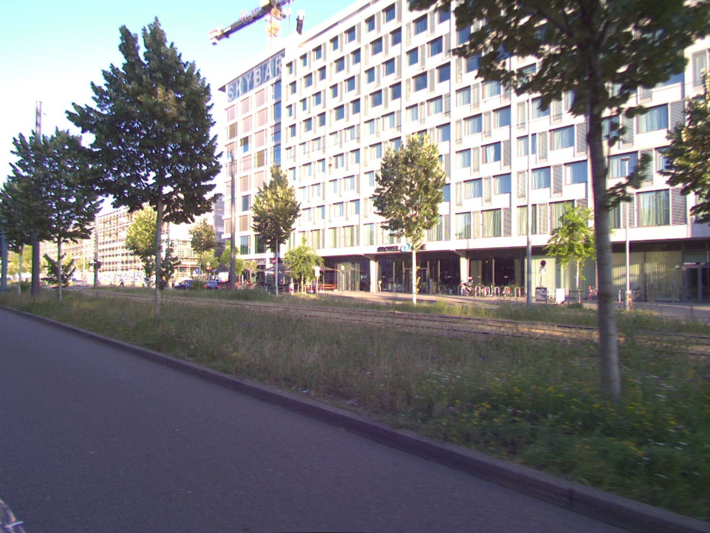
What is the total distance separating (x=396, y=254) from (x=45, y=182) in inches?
1387

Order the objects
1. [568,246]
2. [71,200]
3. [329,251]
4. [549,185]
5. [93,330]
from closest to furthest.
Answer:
[93,330], [71,200], [568,246], [549,185], [329,251]

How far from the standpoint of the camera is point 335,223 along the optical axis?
2061 inches

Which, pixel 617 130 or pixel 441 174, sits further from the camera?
pixel 441 174

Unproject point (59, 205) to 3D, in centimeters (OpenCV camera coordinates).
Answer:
(-1222, -246, 1764)

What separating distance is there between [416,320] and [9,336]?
35.7 feet

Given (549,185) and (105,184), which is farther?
(549,185)

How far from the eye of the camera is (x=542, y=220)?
36.0 metres

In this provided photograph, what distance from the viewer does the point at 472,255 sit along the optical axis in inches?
1675

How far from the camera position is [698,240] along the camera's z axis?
31.1 metres

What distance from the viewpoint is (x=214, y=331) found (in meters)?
8.86

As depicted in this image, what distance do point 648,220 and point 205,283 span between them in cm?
3169

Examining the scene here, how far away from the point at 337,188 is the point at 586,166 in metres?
26.7

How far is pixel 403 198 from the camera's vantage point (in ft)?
64.8

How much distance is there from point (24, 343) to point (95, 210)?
454 inches

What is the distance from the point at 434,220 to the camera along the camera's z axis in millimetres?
18892

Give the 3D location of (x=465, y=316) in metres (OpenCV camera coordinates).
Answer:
(3.77, 1.66, 15.39)

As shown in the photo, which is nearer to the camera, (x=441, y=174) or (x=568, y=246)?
(x=441, y=174)

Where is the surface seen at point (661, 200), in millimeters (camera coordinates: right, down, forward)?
(20345, -4244, 30727)

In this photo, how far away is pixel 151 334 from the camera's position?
9378mm

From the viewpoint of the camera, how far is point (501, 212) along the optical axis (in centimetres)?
3828

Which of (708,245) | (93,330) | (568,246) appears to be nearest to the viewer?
(93,330)

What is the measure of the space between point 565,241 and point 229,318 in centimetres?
2402
